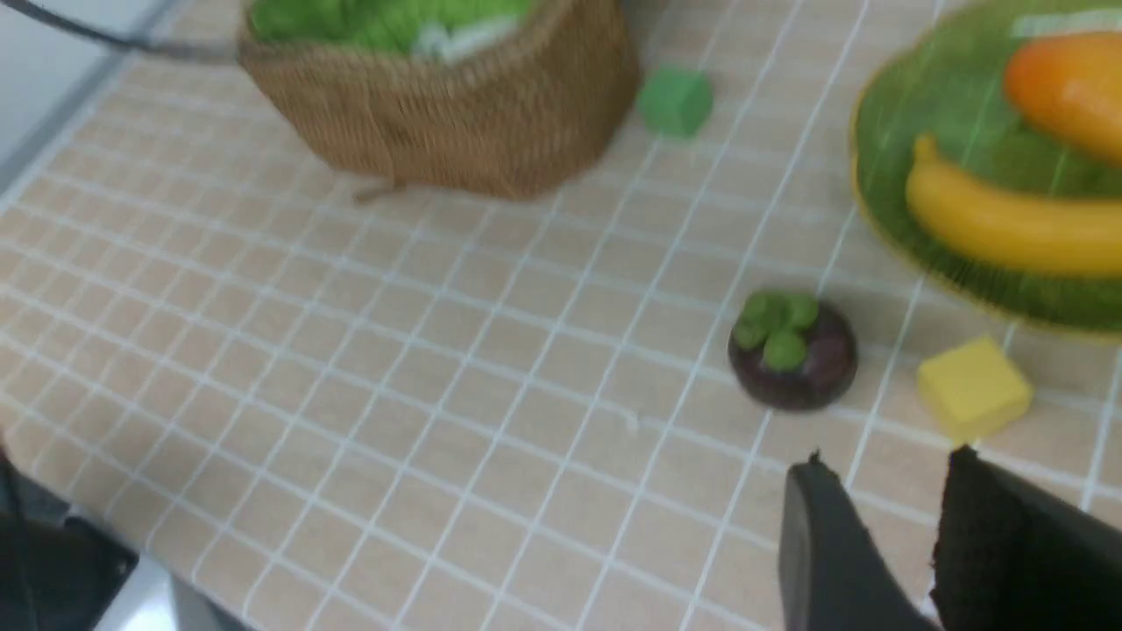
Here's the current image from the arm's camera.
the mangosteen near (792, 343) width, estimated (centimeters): 6
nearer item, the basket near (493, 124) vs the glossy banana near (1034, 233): glossy banana
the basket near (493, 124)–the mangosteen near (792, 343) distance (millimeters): 234
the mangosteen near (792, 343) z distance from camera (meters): 0.38
